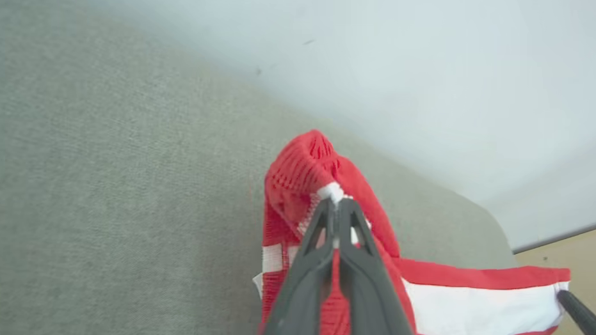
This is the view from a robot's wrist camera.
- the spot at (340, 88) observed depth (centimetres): 51.4
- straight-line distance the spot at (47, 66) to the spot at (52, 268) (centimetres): 13.6
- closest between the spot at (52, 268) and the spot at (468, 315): spot at (52, 268)
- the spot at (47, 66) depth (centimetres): 21.9
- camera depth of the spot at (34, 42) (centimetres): 22.4
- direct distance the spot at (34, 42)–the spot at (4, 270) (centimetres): 15.5
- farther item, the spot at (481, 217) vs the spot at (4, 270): spot at (481, 217)
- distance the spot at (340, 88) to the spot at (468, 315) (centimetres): 38.9
